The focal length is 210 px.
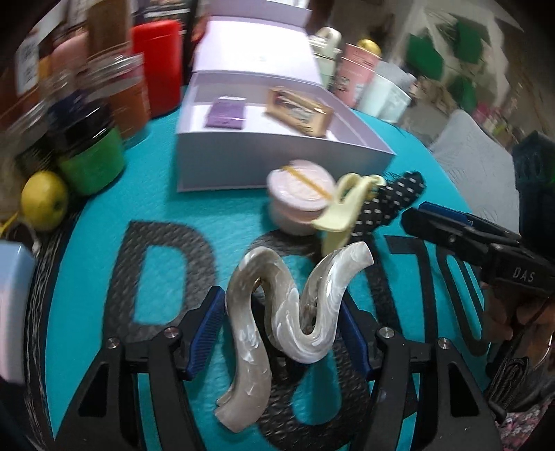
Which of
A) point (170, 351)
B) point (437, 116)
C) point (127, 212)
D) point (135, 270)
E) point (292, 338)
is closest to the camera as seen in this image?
point (170, 351)

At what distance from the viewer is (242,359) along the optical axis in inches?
3.30

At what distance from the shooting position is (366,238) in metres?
0.19

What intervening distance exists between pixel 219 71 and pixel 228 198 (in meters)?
0.24

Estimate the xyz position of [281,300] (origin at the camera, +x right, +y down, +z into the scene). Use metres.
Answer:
(0.002, 0.031, 0.097)

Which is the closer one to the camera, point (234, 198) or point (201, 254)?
point (201, 254)

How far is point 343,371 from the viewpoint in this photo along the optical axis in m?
0.12

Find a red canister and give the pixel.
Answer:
(158, 66)

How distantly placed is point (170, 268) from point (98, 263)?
0.205ft

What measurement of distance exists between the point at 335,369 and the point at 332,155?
17.7 cm

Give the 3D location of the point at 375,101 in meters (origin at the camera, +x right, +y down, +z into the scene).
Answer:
(0.252, -0.336, 0.418)

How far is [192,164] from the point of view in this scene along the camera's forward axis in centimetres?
15.5

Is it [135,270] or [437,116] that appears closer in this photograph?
[135,270]

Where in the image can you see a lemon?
(43,200)

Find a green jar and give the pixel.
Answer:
[94, 163]

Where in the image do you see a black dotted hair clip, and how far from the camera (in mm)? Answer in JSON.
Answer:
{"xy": [392, 203], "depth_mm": 148}

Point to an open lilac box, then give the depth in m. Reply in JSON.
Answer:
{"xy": [231, 159], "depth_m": 0.162}

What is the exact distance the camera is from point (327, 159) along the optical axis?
0.19 m

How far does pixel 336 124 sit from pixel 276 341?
31.6cm

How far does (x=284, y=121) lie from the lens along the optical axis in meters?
0.29

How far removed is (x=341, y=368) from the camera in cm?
11.8

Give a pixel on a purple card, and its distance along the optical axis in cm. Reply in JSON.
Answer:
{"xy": [225, 113], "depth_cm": 24.4}

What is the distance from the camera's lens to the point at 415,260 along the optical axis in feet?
0.63
